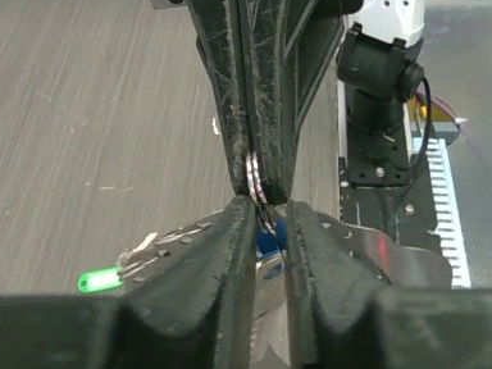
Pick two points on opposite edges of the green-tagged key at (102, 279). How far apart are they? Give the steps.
Physical span ≈ 4.4 cm
Opposite edges: (77, 285), (119, 276)
Span in the image = √((119 - 77)² + (285 - 276)²) = 43 px
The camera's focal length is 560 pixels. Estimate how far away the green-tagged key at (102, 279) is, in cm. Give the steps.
Distance = focal length × physical span / span in the image = 560 × 4.4 / 43 = 57.3 cm
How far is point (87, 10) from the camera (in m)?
0.842
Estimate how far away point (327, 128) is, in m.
0.683
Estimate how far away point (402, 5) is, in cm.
53.5
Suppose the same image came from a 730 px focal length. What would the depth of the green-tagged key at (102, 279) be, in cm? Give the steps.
Distance = focal length × physical span / span in the image = 730 × 4.4 / 43 = 74.7 cm
